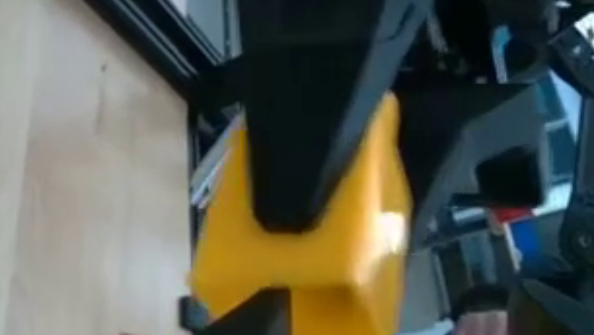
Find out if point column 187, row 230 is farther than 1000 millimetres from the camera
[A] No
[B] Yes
[A]

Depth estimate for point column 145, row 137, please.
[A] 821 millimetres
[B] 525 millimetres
[B]

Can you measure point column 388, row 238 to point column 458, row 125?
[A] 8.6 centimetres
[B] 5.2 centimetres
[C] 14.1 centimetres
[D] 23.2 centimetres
[B]

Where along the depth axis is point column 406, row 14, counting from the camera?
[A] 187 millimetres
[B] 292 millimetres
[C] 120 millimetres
[C]

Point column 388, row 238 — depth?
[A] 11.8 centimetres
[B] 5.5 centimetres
[A]

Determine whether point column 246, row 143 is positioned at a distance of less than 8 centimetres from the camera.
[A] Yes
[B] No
[B]

